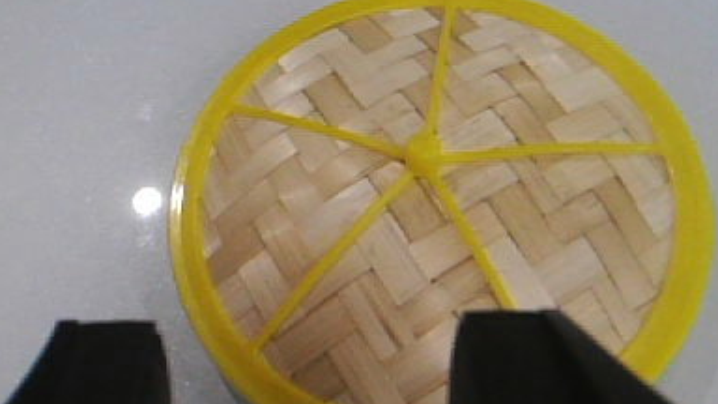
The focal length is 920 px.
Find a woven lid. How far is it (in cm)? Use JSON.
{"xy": [425, 156], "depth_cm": 36.8}
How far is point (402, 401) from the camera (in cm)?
33.8
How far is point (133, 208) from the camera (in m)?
0.42
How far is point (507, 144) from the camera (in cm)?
37.4
